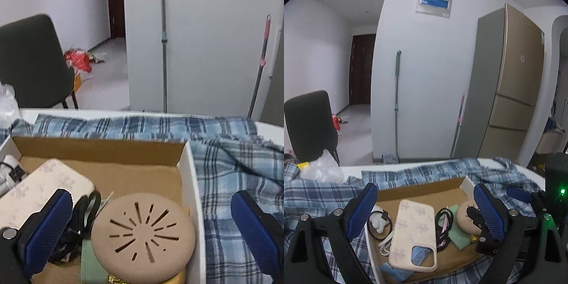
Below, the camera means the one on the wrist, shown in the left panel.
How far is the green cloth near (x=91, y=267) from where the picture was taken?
15.1 centimeters
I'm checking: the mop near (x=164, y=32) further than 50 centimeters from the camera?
Yes
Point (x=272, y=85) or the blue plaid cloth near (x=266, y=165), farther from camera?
Point (x=272, y=85)
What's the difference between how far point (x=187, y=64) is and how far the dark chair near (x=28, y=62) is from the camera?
34.7 centimeters
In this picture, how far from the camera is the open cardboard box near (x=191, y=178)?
19.0 centimeters
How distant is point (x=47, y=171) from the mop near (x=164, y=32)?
109.4 centimeters
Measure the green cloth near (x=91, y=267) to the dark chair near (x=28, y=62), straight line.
96.6 centimeters
